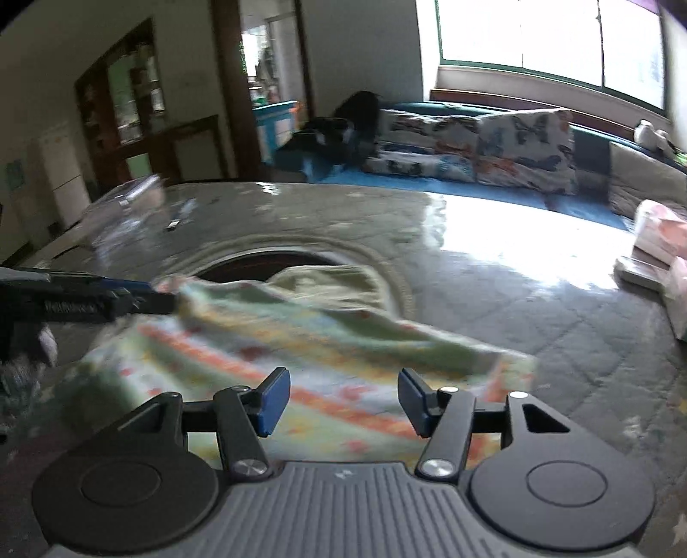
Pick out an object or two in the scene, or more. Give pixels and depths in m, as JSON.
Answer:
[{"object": "garment", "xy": [300, 343], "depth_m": 0.219}]

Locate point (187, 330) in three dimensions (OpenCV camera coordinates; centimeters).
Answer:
(-12.5, 2.6, 23.6)

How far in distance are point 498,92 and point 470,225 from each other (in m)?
2.309

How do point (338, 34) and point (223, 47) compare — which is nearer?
point (338, 34)

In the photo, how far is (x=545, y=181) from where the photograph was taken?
4.407ft

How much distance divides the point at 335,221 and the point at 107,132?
4.645 meters

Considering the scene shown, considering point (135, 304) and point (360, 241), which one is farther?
point (360, 241)

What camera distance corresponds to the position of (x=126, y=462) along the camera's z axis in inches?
1.92

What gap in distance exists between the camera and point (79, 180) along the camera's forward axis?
2974 millimetres

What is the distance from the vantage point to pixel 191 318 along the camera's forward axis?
9.73 inches

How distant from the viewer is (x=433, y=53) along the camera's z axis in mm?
1802

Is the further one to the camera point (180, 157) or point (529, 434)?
point (180, 157)

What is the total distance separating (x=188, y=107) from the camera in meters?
2.334

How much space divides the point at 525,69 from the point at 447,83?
27.46 inches

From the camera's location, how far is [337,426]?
0.168m

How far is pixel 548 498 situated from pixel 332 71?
231.8 cm

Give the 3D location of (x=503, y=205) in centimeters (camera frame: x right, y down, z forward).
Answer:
(23.9, -13.7, 41.9)

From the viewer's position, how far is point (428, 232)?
365mm
